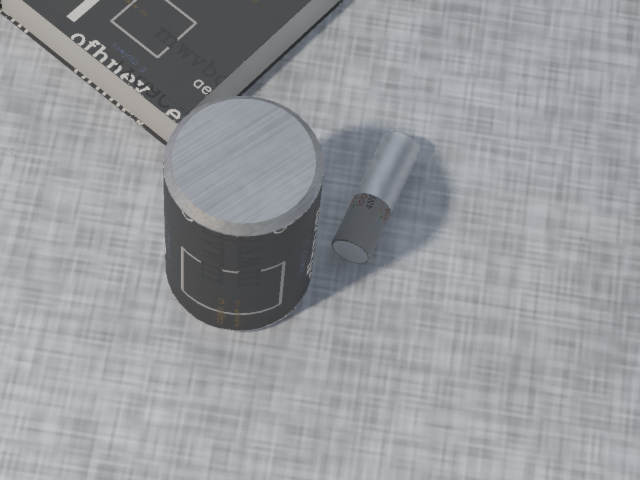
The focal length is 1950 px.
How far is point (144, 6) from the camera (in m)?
1.021
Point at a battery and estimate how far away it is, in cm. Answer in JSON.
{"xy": [375, 197], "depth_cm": 99.0}
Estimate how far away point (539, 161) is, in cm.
103.0
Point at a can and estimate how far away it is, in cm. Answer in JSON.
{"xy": [241, 211], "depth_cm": 88.0}
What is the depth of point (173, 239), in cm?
92.2
